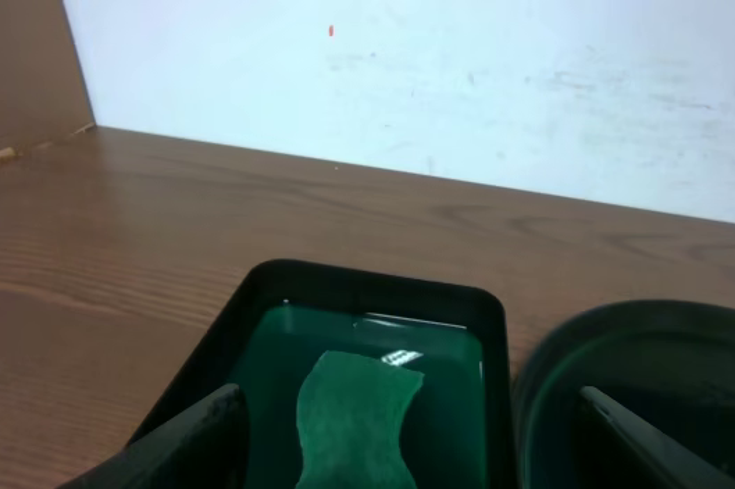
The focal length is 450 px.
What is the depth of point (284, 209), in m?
0.50
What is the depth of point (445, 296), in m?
0.35
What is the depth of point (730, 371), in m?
0.35
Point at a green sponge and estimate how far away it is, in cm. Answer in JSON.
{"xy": [356, 395], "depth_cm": 26.0}
